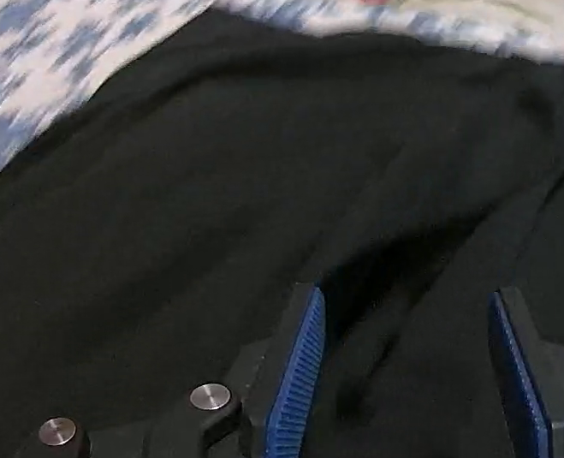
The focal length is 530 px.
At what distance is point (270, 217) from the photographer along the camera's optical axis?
0.218m

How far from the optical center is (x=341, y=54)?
0.266 meters

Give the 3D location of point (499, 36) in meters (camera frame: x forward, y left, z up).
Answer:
(0.316, -0.144, 0.130)

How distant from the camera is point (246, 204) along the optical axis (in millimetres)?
222

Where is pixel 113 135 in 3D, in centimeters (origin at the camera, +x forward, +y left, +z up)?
(26.1, 8.9, 4.5)

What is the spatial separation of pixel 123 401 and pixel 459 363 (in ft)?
0.393

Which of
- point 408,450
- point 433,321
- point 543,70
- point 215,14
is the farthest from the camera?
point 215,14

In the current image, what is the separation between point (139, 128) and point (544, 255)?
0.200 metres

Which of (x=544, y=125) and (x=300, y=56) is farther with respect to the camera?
(x=300, y=56)

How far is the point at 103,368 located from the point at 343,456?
9.2 centimetres

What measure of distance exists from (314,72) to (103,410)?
190 mm

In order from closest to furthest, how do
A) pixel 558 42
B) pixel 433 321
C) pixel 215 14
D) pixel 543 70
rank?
pixel 433 321
pixel 543 70
pixel 215 14
pixel 558 42

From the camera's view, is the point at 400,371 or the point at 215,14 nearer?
the point at 400,371

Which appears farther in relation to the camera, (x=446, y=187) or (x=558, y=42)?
(x=558, y=42)

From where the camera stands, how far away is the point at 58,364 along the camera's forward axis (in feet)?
0.617

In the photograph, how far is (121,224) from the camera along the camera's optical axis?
0.735 feet

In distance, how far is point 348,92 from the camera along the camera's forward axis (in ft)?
0.848

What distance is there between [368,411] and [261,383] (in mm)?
94

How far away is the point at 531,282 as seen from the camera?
19.1cm

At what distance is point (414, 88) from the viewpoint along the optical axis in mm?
254

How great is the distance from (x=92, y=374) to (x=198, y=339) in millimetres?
44

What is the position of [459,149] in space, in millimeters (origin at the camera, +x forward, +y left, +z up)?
(226, -79, 36)

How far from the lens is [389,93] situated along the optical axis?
25.4 centimetres
